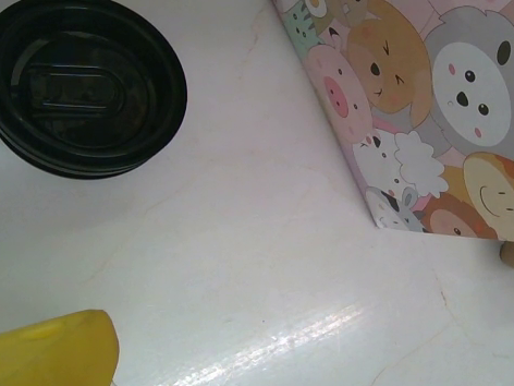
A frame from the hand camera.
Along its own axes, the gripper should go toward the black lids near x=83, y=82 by 4.9 inches to the left and 0.7 inches up.
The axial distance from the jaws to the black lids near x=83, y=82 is 5.7 inches.
